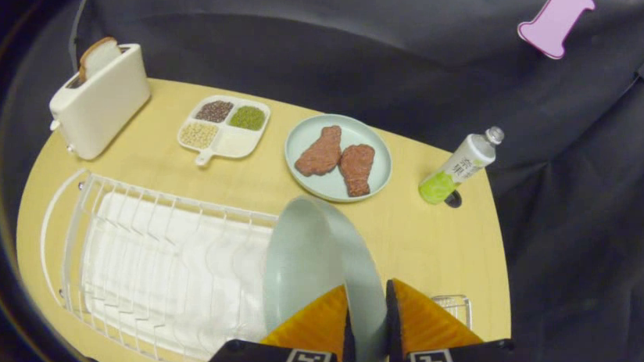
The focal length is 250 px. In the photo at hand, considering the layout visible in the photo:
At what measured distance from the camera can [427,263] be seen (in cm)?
38.0

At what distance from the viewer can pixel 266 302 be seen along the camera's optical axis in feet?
0.759

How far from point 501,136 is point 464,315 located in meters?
0.349

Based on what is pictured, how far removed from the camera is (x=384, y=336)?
0.292ft

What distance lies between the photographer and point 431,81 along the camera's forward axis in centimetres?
50.6

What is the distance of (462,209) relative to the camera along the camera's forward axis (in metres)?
0.463

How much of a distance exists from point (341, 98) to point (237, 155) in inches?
12.01

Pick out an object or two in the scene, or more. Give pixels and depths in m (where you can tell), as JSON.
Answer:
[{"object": "white wire dish rack", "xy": [163, 265]}, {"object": "small wire basket", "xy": [454, 304]}, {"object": "tilted bottle", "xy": [460, 166], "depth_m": 0.358}, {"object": "white toaster", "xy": [101, 101]}, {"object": "pale green plate", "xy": [312, 257]}]

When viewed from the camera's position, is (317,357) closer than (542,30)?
Yes

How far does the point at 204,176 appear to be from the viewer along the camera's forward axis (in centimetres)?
39.9

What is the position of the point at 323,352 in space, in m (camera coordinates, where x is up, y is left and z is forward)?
(-0.066, 0.004, 0.066)

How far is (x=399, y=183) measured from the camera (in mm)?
476

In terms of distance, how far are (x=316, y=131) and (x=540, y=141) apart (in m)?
0.694

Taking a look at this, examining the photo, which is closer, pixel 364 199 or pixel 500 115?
pixel 364 199

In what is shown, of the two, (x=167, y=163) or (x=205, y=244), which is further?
(x=167, y=163)

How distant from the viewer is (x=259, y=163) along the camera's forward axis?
442mm

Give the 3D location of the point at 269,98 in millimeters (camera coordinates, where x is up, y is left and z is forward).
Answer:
(239, 143, 604)

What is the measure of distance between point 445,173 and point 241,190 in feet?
1.125
